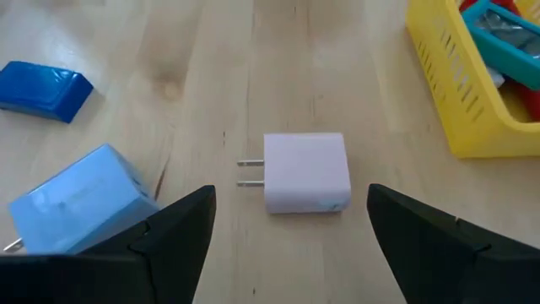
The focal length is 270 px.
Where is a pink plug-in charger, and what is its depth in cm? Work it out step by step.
Position in the image: (305, 171)
Opposite edges: (294, 133), (294, 212)
Apparent span = 212 − 133 = 79 px
Actual span ≈ 4.1 cm
Distance from the camera = focal length × actual span / apparent span = 270 × 4.1 / 79 = 14.0 cm
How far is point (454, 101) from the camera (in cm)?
15.5
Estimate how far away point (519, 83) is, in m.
0.172
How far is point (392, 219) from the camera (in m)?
0.088
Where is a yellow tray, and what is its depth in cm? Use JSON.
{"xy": [460, 93], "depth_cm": 14.8}
